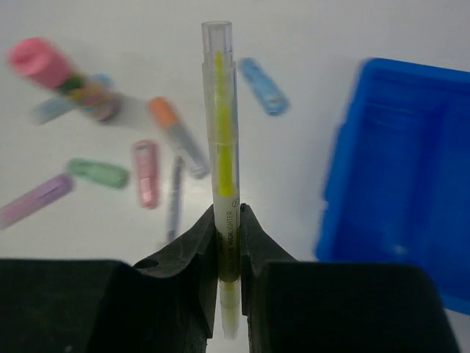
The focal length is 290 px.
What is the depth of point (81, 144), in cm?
38.7
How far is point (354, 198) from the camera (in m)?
0.320
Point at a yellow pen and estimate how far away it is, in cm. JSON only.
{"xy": [219, 65], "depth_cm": 7.8}
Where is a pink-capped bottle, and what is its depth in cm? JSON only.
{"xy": [33, 58], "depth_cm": 27.1}
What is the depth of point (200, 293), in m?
0.083
